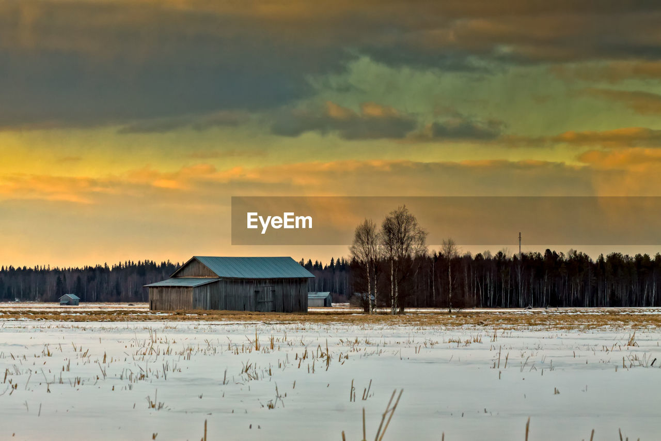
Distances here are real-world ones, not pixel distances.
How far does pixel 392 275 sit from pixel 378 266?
3020 millimetres

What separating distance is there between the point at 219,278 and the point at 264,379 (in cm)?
6216

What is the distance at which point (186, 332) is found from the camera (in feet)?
92.2

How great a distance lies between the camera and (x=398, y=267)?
216 ft

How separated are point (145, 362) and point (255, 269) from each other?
206 ft

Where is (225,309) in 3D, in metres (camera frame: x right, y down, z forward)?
(-10.23, 8.74, 72.00)

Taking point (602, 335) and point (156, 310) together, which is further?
point (156, 310)

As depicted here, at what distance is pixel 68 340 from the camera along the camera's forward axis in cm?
2188

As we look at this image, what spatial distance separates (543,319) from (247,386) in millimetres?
40046

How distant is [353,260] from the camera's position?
69.4 meters

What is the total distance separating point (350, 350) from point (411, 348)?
1765 millimetres

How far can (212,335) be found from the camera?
25594 millimetres

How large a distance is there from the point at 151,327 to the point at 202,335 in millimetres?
9474

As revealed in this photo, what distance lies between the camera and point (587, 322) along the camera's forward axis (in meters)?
39.0

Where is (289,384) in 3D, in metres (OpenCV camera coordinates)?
(-0.59, 2.38, 10.72)

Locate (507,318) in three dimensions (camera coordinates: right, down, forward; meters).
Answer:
(11.89, 6.54, 49.34)

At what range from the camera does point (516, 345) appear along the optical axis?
788 inches

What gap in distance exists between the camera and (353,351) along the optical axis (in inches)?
666

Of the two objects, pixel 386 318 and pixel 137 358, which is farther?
pixel 386 318

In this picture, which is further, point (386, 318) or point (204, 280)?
point (204, 280)

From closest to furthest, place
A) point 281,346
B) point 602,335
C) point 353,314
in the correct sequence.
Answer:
point 281,346 < point 602,335 < point 353,314

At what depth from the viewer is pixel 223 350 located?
17328 millimetres

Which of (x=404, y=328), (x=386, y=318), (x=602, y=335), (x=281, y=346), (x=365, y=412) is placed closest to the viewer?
(x=365, y=412)
